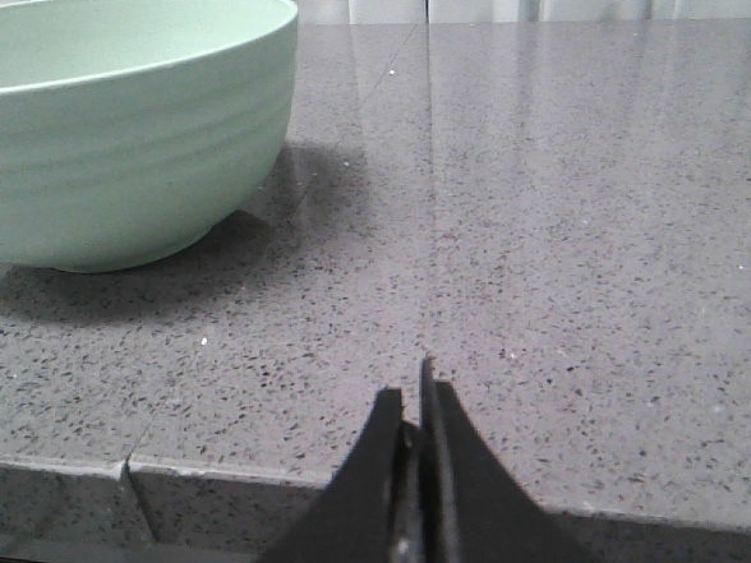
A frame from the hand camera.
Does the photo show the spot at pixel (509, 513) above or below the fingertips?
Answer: Below
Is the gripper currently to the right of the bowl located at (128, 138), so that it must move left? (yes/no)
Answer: Yes
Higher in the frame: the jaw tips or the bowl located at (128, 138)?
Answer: The bowl located at (128, 138)
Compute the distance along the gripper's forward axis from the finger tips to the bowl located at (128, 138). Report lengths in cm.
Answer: Around 11.5 cm
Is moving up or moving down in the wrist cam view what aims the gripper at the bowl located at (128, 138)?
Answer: Up
